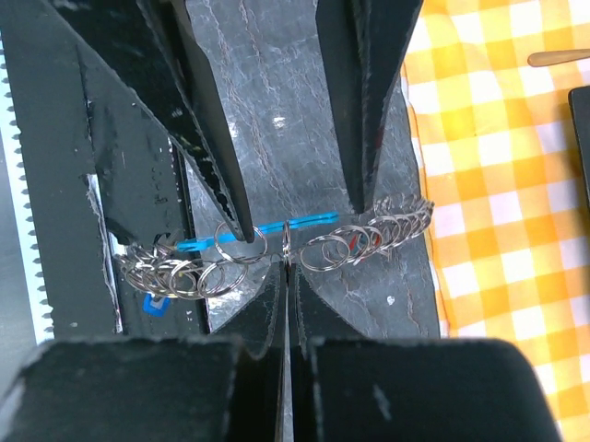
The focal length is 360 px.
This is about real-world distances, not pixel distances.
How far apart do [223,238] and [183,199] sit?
0.155 ft

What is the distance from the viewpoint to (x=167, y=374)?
32 millimetres

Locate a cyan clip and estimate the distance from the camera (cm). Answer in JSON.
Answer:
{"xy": [304, 222], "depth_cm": 28.3}

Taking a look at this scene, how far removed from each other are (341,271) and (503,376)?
265 mm

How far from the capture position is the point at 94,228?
0.28m

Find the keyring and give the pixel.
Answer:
(364, 238)

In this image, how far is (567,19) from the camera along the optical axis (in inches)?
11.80

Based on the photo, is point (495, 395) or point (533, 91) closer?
point (495, 395)

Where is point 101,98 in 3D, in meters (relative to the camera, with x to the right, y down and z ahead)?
(-0.150, -0.097, 0.280)

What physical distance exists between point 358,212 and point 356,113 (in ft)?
0.12

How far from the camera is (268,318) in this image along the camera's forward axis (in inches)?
3.54

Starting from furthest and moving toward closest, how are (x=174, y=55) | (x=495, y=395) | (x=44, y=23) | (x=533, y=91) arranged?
(x=533, y=91)
(x=44, y=23)
(x=174, y=55)
(x=495, y=395)

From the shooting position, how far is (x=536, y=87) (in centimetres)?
30.0

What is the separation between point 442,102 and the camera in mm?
292

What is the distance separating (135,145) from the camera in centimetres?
28.3

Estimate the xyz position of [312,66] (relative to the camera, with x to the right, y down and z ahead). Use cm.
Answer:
(1.6, -12.6, 29.2)

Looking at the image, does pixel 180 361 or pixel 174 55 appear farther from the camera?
pixel 174 55

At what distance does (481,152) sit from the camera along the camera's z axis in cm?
29.5

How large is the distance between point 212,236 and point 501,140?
0.25 meters
